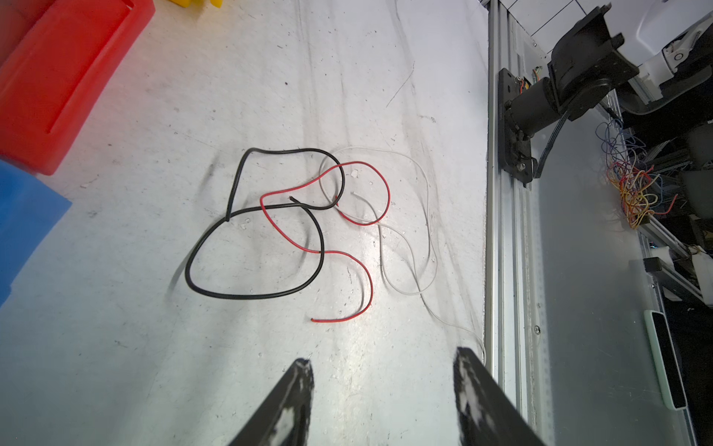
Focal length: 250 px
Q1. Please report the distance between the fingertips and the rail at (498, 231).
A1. 29.4cm.

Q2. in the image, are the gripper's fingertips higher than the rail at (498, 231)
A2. No.

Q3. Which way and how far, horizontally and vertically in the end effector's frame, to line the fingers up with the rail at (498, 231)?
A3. Right by 17.1cm / down by 6.9cm.

